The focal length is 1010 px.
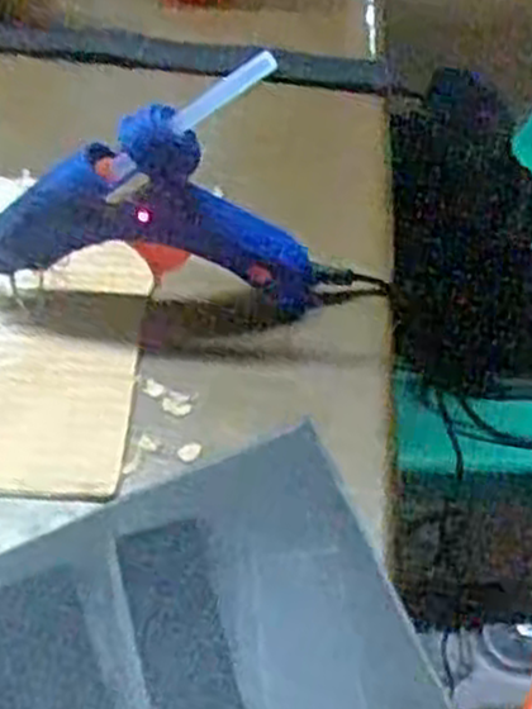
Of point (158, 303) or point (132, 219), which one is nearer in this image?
point (132, 219)

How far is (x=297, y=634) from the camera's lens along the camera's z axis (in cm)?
33.0

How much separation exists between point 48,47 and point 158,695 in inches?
14.66

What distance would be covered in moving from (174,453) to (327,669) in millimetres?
99

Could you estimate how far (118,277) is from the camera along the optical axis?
1.425ft

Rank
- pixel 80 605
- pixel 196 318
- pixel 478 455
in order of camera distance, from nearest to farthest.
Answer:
1. pixel 80 605
2. pixel 196 318
3. pixel 478 455

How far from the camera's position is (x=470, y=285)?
0.758 metres

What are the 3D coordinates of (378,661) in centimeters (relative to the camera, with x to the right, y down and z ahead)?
(3.5, 9.5, 32.6)

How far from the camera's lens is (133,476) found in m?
0.374

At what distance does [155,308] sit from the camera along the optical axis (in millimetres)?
429

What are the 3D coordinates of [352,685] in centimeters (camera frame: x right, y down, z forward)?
(2.7, 10.1, 32.1)

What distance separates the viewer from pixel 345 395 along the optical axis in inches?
15.85

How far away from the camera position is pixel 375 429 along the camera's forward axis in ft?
1.280

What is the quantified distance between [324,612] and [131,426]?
0.344 feet

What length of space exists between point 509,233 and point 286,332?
381mm

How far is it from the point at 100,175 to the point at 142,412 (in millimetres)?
92

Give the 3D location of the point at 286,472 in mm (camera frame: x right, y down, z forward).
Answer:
(7, 40, 351)

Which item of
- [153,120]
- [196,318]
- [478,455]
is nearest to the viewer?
[153,120]

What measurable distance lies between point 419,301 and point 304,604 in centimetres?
45.2

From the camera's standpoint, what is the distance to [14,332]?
16.43 inches

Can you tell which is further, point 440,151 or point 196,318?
point 440,151

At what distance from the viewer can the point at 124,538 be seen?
337 millimetres

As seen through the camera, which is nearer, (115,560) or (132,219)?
(115,560)
